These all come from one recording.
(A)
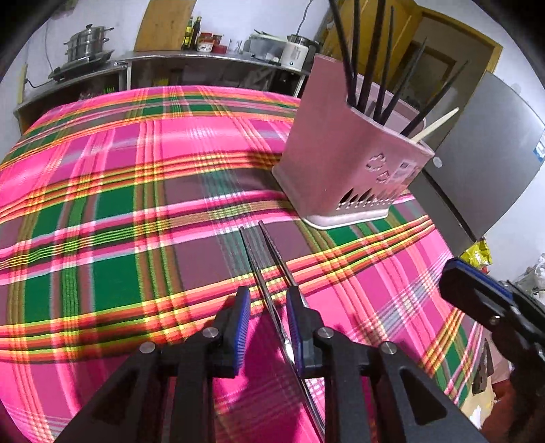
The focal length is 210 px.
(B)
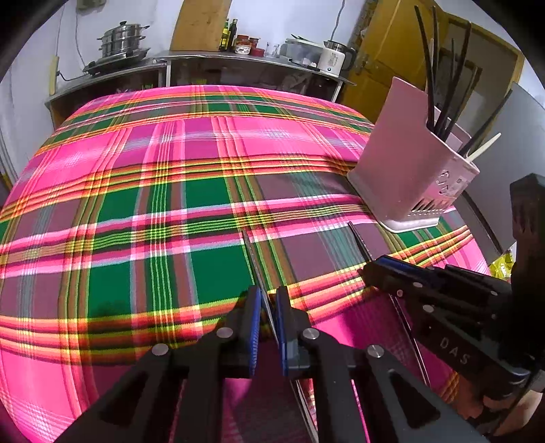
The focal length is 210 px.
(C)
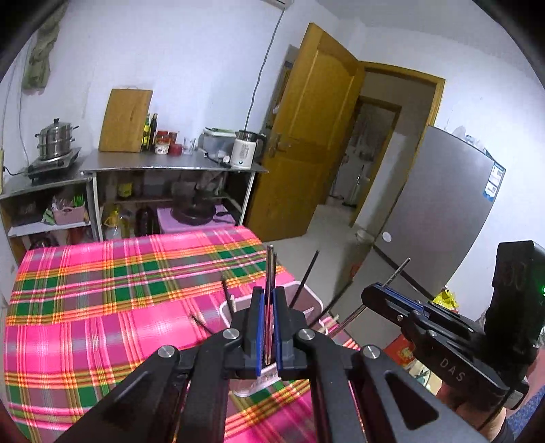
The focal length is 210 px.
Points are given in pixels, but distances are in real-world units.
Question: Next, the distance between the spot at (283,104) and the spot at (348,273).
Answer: 1610 millimetres.

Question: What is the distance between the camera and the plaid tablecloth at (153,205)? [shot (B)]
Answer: 149 millimetres.

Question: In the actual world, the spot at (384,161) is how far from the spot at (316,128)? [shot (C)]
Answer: 1554 millimetres.

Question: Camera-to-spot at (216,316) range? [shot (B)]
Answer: 115 millimetres.

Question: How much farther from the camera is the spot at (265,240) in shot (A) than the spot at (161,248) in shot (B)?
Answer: 37 millimetres.

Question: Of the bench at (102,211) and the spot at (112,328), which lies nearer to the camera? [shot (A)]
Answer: The spot at (112,328).

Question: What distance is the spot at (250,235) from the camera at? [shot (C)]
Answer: 686 millimetres.

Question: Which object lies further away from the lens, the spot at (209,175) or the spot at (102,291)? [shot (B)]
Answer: The spot at (209,175).

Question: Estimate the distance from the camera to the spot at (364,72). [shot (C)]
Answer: 1365 millimetres.

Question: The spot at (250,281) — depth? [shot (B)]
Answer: 134 millimetres.

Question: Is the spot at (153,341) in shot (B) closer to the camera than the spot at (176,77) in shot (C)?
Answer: Yep.

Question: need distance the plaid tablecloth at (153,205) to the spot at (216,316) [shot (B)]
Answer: 102 millimetres.

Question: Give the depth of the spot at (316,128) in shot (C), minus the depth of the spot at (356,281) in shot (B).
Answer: 1377 millimetres.

